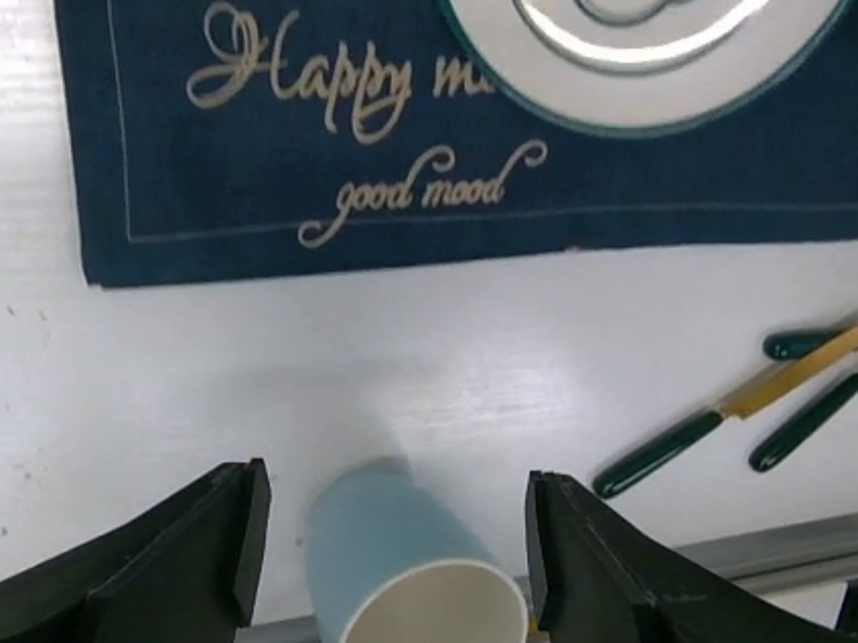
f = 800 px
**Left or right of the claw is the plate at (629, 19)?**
Right, no doubt.

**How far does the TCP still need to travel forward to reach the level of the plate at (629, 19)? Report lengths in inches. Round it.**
Close to 11 in.

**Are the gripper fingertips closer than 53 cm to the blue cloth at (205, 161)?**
yes

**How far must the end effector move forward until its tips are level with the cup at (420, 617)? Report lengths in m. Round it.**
Around 0.07 m to go.

